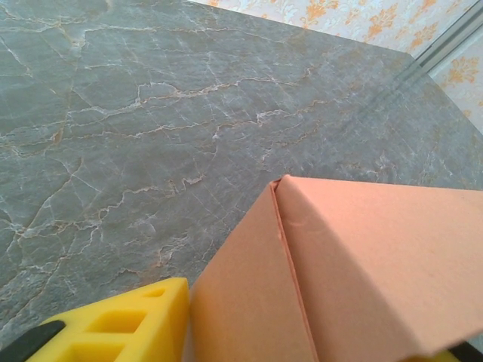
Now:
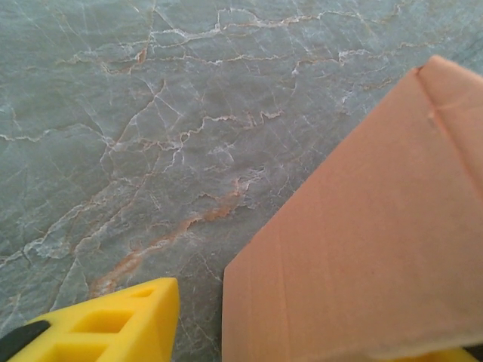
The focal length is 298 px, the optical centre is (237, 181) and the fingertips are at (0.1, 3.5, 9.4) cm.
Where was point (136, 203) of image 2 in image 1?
[48, 291]
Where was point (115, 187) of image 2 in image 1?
[23, 277]
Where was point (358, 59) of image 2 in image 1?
[275, 119]
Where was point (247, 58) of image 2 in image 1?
[168, 128]
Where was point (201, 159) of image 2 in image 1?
[120, 234]
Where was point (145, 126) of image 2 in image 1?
[60, 207]
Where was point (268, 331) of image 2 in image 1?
out of view
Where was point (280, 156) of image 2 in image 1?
[203, 220]
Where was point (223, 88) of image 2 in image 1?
[143, 160]
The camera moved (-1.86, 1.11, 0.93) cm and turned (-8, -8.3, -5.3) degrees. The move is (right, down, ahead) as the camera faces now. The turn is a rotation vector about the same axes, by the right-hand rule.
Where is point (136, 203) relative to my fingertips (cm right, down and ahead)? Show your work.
In image 1: (48, 291)
Lens distortion: small
With the camera's turn undone = (48, 291) rotated by (8, 8.3, 5.3) degrees = (103, 226)
Disparity in x = 103 − 136 = -33 px
Pixels from centre = 103 − 237 = -134 px
Depth = (focal length × move right − pixels from centre × move ahead) ÷ disparity = (298 × (-1.86) − (-134) × 0.93) ÷ (-33) = (-554.28 − (-124.62)) ÷ (-33) = -429.66 ÷ (-33) = 13.0 cm
Right of the camera = (x − centre x) × depth ÷ focal length = (136 − 237) × 13.0 ÷ 298 = -4.4 cm
Down from the camera = (y − centre y) × depth ÷ focal length = (203 − 181) × 13.0 ÷ 298 = 1.0 cm
From the fingertips = (right, down, depth) − fingertips = (-4.4, 1.0, 13.0) − (0.1, 3.5, 9.4) = (-4.5, -2.5, 3.6) cm
Between the fingers? no
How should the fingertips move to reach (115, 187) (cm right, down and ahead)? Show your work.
In image 1: (23, 277)
Lens distortion: small
With the camera's turn undone = (23, 277) rotated by (8, 8.3, 5.3) degrees = (82, 211)
Disparity in x = 82 − 115 = -33 px
Pixels from centre = 82 − 237 = -155 px
Depth = (focal length × move right − pixels from centre × move ahead) ÷ disparity = (298 × (-1.86) − (-155) × 0.93) ÷ (-33) = (-554.28 − (-144.15)) ÷ (-33) = -410.13 ÷ (-33) = 12.4 cm
Right of the camera = (x − centre x) × depth ÷ focal length = (115 − 237) × 12.4 ÷ 298 = -5.1 cm
Down from the camera = (y − centre y) × depth ÷ focal length = (187 − 181) × 12.4 ÷ 298 = 0.2 cm
From the fingertips = (right, down, depth) − fingertips = (-5.1, 0.2, 12.4) − (0.1, 3.5, 9.4) = (-5.2, -3.3, 3.0) cm
Between the fingers? no
